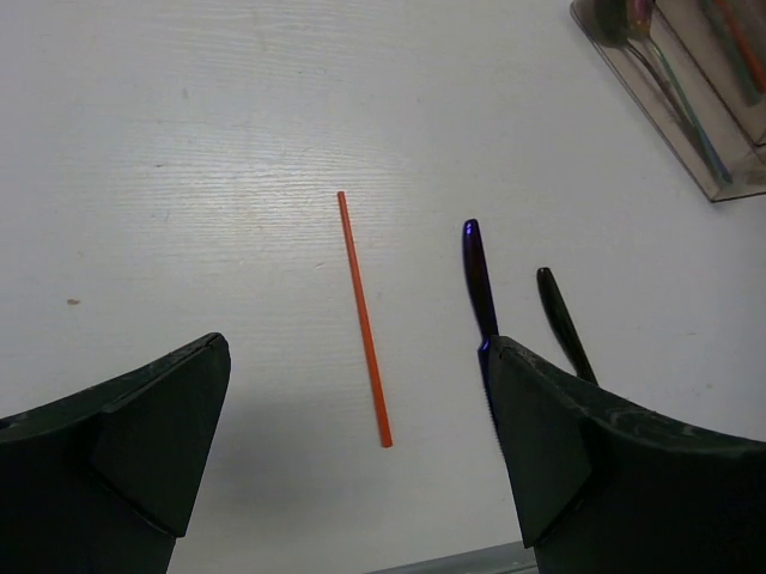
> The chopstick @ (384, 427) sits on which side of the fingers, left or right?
Right.
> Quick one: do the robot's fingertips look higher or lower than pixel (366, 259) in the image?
Lower.
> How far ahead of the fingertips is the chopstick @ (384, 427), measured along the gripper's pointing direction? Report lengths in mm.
59mm.
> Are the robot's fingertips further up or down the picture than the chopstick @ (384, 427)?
Up.
